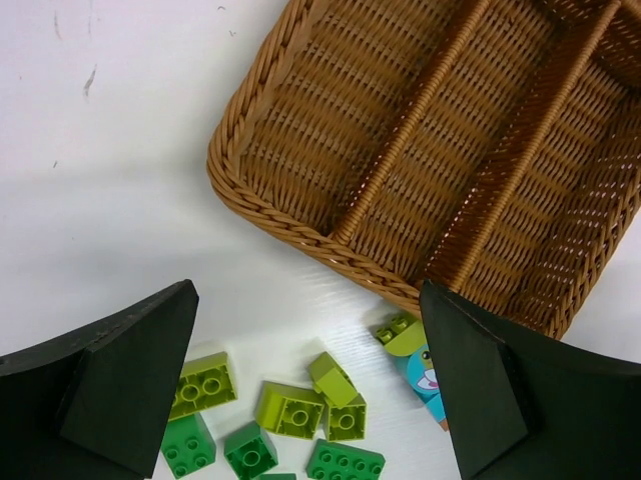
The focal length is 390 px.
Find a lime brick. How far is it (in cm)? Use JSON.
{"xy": [290, 410], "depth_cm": 31.1}
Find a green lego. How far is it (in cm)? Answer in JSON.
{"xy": [187, 447], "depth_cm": 29.5}
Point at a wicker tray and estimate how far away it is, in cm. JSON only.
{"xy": [451, 142], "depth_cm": 32.0}
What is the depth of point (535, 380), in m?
0.07
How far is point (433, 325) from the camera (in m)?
0.13
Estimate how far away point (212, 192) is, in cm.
29.4
